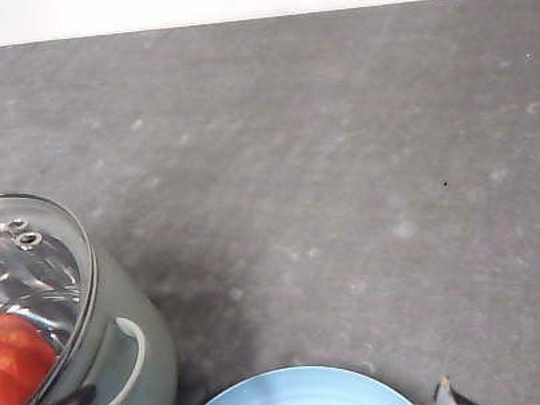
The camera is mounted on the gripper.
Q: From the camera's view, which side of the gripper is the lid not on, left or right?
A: right
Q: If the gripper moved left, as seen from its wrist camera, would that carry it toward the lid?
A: yes
